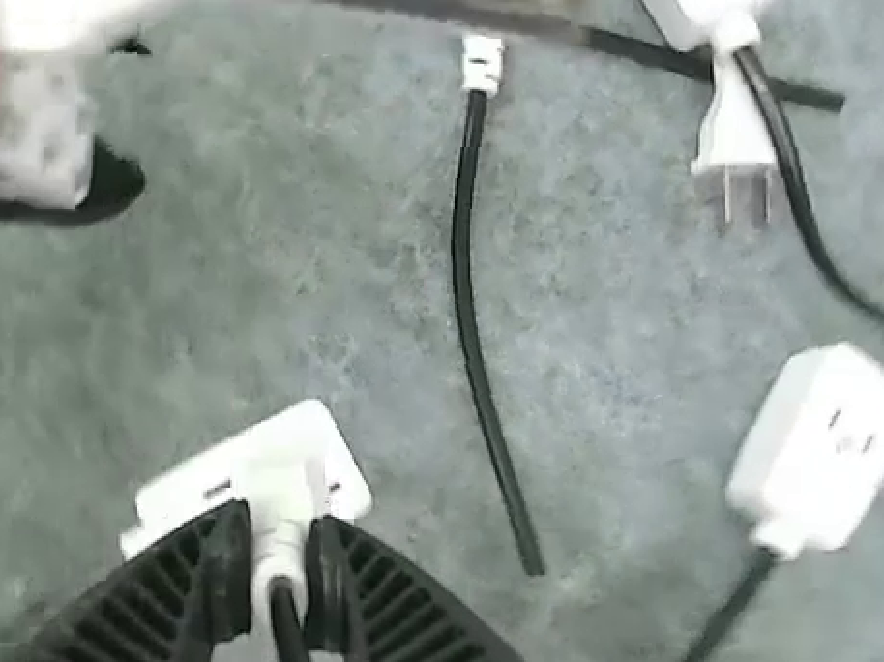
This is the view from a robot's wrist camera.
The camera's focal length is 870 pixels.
measured depth of the white socket block ... 7.9 in.
range the white socket block at [271, 438] to the single outlet at [823, 440] ... 5.7 in.
the single outlet longest visible dimension ... 2.3 in.
